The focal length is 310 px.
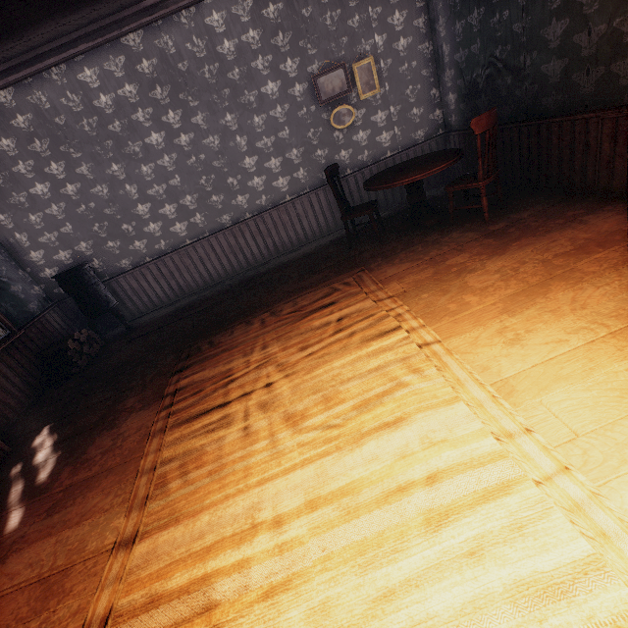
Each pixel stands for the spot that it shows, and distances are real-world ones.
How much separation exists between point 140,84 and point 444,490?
20.4 ft

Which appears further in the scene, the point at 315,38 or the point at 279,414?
the point at 315,38

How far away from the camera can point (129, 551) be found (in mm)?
1924

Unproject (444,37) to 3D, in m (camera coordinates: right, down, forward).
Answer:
(2.00, -4.25, 4.83)

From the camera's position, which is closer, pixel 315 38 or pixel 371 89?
pixel 315 38

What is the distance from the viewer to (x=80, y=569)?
1.98 metres

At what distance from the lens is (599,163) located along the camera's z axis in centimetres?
340

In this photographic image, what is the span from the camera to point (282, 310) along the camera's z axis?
3.93 metres

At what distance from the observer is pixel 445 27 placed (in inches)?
185

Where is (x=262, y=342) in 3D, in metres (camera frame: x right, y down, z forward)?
(-0.56, 0.32, 3.43)

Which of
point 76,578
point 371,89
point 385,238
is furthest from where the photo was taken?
point 371,89

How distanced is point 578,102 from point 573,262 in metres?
2.04

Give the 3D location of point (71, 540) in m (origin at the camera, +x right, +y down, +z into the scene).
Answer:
(-1.68, 1.57, 2.18)

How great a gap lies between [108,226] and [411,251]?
5033 millimetres

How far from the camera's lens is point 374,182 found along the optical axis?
15.0 ft

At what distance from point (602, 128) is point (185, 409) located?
5029mm

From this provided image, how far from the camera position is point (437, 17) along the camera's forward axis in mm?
4789

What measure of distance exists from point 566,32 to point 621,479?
167 inches

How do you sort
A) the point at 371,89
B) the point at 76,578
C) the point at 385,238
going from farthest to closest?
the point at 371,89, the point at 385,238, the point at 76,578

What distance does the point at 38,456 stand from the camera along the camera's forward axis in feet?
10.7

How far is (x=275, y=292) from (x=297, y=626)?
371 cm

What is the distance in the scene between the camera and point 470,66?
4570 millimetres

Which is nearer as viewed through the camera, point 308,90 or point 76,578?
point 76,578
